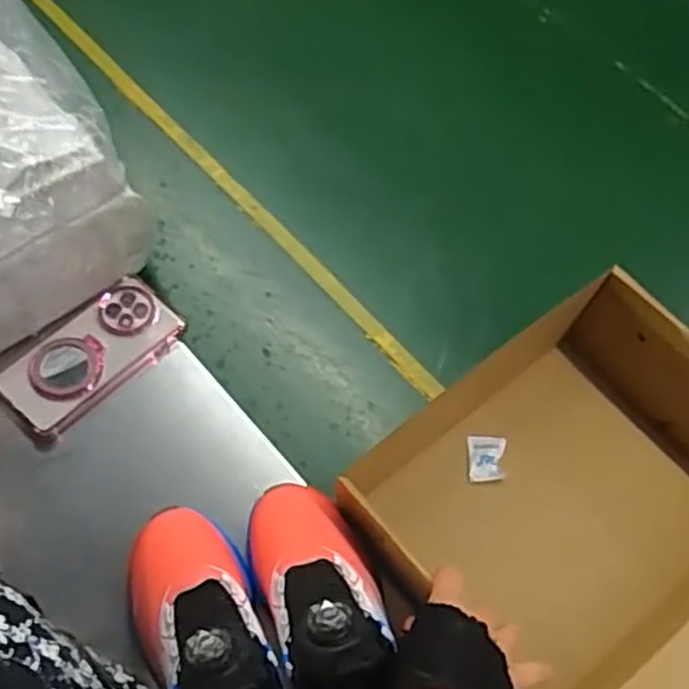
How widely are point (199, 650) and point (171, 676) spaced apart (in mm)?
44

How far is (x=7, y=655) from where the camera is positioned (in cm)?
26.6

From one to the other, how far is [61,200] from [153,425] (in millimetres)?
193

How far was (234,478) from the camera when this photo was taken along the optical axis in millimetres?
622

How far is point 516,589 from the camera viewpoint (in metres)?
0.664

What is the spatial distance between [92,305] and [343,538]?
31.1cm

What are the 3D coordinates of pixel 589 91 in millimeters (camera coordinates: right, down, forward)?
(282, -280, 903)

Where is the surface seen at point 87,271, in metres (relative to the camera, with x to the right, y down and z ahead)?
(-0.229, -0.057, 0.678)

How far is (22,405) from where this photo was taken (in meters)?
0.618

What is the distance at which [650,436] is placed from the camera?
67.9 cm

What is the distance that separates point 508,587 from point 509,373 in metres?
0.202

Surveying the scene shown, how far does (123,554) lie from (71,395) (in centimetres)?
14.4

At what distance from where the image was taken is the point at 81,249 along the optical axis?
25.71 inches

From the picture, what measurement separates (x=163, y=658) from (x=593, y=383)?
1.492 ft

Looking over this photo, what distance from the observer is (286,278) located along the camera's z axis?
29.30 inches

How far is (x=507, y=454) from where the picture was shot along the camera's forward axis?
69.6 cm

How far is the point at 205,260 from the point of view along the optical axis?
29.59 inches

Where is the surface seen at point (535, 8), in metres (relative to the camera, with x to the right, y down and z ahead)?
(0.224, -0.382, 0.936)
